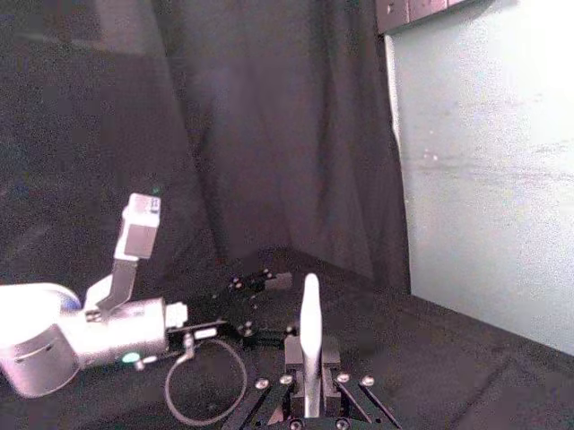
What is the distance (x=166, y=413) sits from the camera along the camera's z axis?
41.1cm

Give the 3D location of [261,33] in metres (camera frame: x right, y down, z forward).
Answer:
(-0.055, -0.401, 0.772)

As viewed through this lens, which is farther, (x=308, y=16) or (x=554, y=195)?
(x=308, y=16)

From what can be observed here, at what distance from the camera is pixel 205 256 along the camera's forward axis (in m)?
0.846

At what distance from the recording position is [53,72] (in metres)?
0.647

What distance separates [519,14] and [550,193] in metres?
0.320

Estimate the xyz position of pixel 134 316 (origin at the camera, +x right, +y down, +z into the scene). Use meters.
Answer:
(-0.151, 0.100, 0.348)

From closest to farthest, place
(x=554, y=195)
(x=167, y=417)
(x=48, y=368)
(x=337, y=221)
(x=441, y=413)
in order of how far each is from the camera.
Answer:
(x=48, y=368) → (x=441, y=413) → (x=167, y=417) → (x=554, y=195) → (x=337, y=221)

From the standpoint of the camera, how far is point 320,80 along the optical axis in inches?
32.61

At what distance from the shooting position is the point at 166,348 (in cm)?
36.0

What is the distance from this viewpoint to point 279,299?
643mm

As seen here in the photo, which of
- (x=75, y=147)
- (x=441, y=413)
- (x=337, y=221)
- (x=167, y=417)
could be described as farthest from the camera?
(x=337, y=221)

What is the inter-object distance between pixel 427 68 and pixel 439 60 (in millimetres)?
30

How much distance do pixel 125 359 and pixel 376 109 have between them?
0.740 metres

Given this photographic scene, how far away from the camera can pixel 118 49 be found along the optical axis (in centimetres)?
68.1

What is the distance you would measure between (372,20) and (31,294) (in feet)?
2.704

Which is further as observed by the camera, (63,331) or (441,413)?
(441,413)

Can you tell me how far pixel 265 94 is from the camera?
2.656 feet

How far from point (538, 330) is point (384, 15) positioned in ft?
2.452

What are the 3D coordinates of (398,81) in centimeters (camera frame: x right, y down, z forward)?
(26.8, -32.2, 83.9)

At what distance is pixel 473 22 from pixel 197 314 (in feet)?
2.357

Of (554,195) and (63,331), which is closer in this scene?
(63,331)

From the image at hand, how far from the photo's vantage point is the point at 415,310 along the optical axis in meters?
0.536
